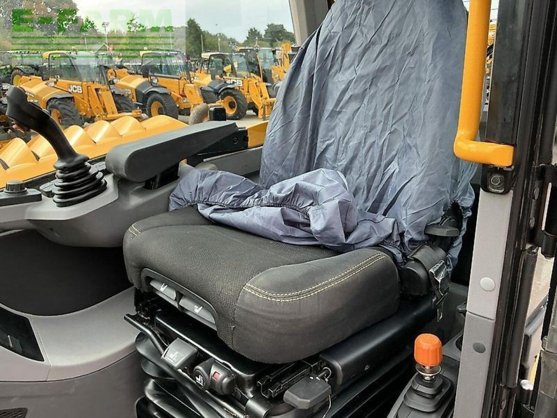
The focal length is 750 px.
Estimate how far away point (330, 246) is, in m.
1.465
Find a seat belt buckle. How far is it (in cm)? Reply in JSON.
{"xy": [440, 285], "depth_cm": 139.3}
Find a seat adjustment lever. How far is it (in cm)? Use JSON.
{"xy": [307, 393], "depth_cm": 124.0}
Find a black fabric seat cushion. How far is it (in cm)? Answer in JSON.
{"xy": [264, 283], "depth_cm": 124.6}
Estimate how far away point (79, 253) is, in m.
1.753
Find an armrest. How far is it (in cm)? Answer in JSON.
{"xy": [164, 150], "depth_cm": 165.8}
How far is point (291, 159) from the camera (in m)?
1.773
